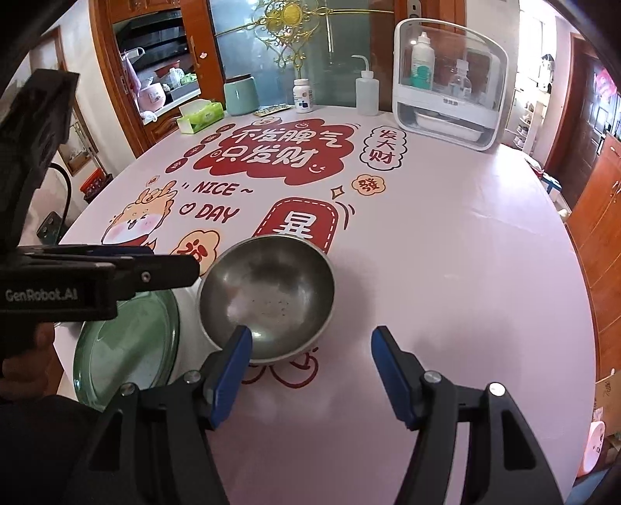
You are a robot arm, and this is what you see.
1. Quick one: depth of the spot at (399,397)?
About 7.5 centimeters.
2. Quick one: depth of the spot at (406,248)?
About 25.6 centimeters.
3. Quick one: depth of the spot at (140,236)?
About 31.9 centimeters.
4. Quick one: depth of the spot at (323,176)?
About 35.3 centimeters.
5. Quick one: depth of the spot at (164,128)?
About 119.6 centimeters.
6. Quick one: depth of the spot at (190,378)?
About 7.1 centimeters.
